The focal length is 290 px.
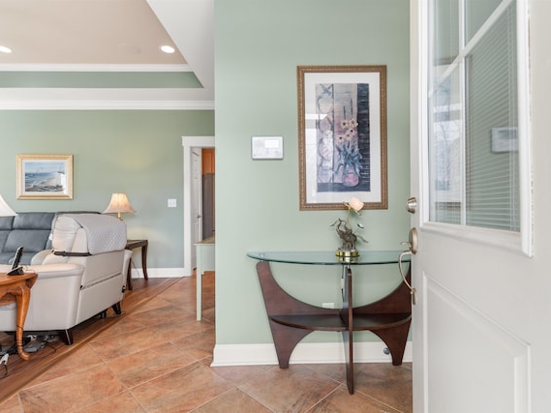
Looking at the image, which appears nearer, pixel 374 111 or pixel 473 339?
pixel 473 339

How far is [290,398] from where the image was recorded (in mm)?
1567

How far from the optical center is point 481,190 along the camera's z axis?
607 millimetres

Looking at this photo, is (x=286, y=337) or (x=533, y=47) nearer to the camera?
(x=533, y=47)

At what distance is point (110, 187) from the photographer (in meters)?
4.55

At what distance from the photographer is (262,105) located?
1.97 metres

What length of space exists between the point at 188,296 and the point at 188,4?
2939mm

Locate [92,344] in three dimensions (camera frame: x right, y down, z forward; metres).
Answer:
(-1.40, 1.07, 2.30)

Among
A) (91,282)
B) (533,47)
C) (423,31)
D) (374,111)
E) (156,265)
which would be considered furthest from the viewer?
(156,265)

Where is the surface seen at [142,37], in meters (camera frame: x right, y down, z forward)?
(-1.48, -1.91, 3.32)

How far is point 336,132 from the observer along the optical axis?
1.94 m

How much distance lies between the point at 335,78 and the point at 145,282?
3744 mm

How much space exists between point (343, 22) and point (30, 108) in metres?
4.95

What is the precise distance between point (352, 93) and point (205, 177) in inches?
195

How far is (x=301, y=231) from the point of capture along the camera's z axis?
1971 millimetres

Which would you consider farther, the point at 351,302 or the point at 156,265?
the point at 156,265

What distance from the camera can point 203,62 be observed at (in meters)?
3.22

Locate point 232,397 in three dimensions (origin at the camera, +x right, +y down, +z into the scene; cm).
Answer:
(-23, 105, 161)

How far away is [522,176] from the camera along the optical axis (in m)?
0.44

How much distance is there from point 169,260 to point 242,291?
290 cm

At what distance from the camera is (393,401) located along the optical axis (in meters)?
1.52

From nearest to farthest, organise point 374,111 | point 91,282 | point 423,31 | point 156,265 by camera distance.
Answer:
point 423,31 → point 374,111 → point 91,282 → point 156,265

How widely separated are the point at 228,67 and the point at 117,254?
199 cm
